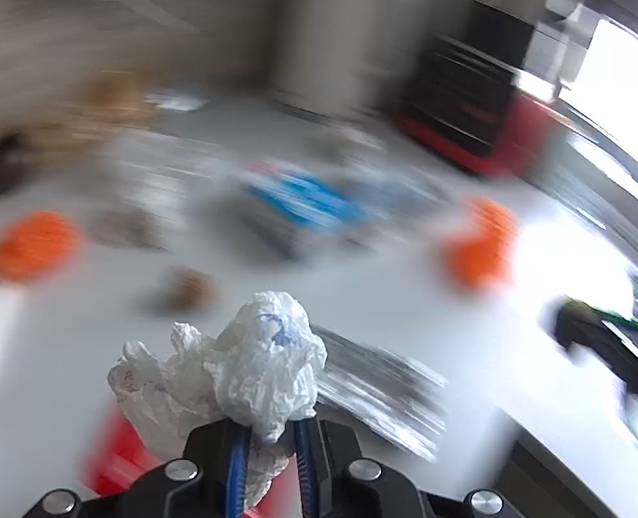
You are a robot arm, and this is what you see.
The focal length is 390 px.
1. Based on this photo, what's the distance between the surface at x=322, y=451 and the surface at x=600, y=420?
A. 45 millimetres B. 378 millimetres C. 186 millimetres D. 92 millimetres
B
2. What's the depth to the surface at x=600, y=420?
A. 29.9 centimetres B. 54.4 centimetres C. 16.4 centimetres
A
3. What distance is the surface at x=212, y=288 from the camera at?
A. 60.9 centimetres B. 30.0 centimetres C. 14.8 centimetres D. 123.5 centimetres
B
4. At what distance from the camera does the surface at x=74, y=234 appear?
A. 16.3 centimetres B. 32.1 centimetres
B
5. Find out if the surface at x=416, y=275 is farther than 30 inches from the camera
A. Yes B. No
B
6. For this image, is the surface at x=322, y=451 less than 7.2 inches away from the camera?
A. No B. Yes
B
